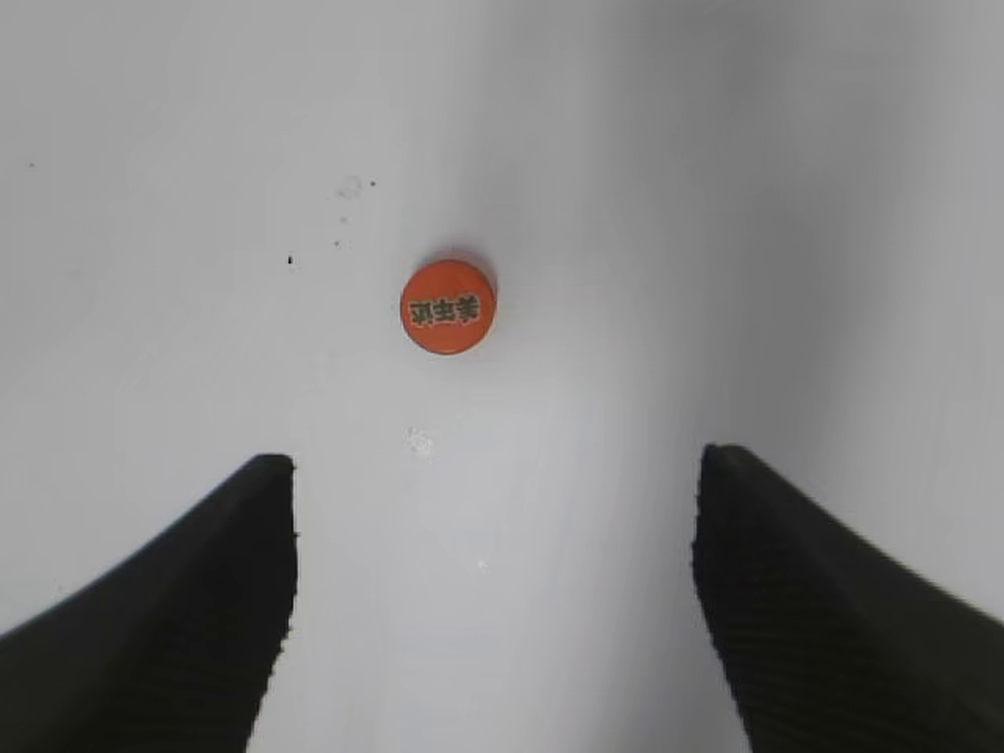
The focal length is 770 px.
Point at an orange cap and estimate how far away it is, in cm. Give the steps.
Location: (447, 301)
Endpoints: (400, 307), (494, 307)
Size in the image = 494 − 400 = 94 px
True size ≈ 2.9 cm
Depth = focal length × true size / size in the image = 770 × 2.9 / 94 = 23.8 cm
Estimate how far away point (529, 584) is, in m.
0.261
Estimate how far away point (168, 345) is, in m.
0.260
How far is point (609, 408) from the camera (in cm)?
24.7
